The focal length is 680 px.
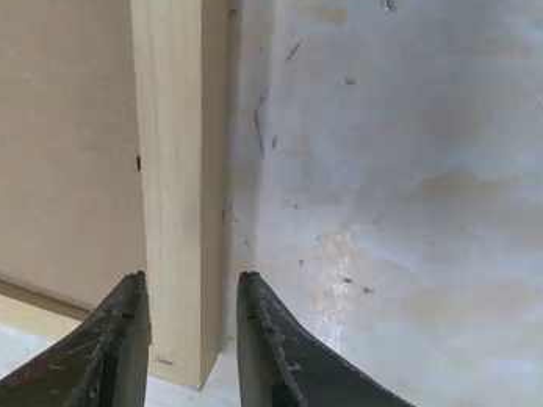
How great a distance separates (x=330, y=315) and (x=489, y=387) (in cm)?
4.5

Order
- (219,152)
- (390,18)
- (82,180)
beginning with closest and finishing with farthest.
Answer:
(390,18) → (219,152) → (82,180)

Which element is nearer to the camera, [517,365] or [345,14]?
[345,14]

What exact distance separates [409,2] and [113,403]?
0.292ft

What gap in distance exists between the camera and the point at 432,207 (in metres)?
0.157

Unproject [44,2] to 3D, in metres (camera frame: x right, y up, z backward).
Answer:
(-0.053, 0.047, -0.152)

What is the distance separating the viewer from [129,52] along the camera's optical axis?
152mm

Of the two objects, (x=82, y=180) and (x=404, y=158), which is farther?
(x=82, y=180)

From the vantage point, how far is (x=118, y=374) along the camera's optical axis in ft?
0.311

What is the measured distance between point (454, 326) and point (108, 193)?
0.319 feet

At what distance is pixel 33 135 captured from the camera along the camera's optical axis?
179 mm

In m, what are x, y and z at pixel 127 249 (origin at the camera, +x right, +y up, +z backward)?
(-0.042, -0.013, -0.194)

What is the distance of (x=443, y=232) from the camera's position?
6.30 inches

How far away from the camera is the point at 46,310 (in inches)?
8.63

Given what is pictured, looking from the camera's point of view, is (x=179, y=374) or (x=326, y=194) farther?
(x=179, y=374)

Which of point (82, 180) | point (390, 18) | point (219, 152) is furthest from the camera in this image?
point (82, 180)

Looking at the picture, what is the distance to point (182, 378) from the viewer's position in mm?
201

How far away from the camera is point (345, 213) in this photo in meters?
0.165

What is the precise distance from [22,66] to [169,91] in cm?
4.9

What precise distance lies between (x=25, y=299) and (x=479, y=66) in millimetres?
161

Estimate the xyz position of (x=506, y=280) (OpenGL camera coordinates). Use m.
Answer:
(0.054, -0.018, -0.163)

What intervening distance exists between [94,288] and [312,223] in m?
0.080

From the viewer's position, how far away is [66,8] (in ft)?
0.495
